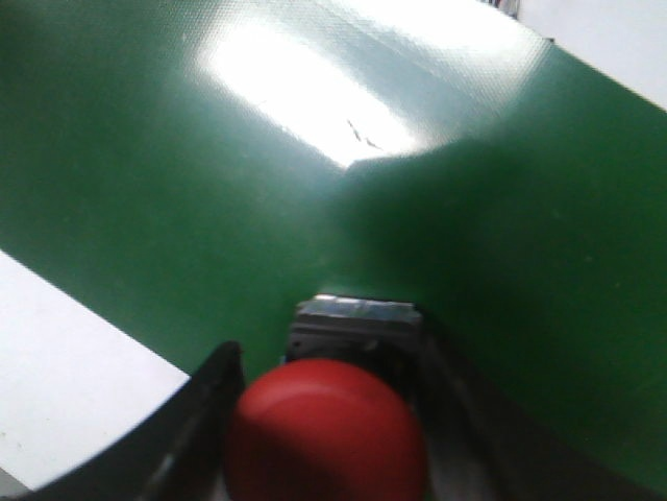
Operator: Could you tell me how far apart the point at 310,21 and the point at 245,434 really are?
Robot: About 4.7 inches.
Operator: Distance of the point at 233,188 from the lens?
Robot: About 6.5 inches.
Operator: From this vantage point, how far off is the point at 245,434?
Robot: About 3.8 inches.
Operator: What's the camera's distance to the point at 514,214?
Robot: About 6.0 inches.
